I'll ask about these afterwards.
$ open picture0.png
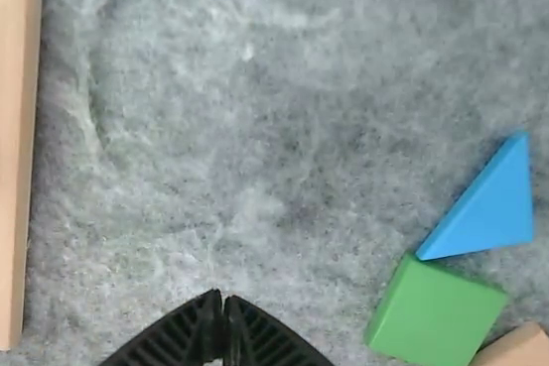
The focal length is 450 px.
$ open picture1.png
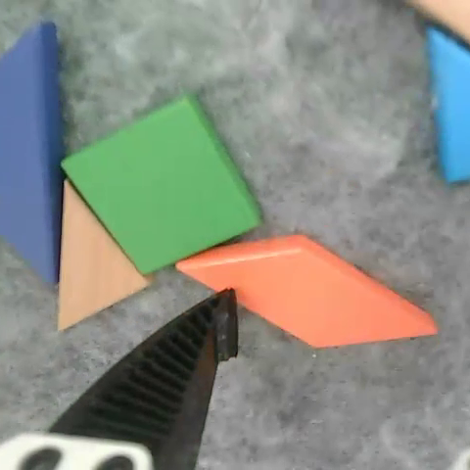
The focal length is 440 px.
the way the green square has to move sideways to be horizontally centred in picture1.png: right.
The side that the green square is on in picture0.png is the right.
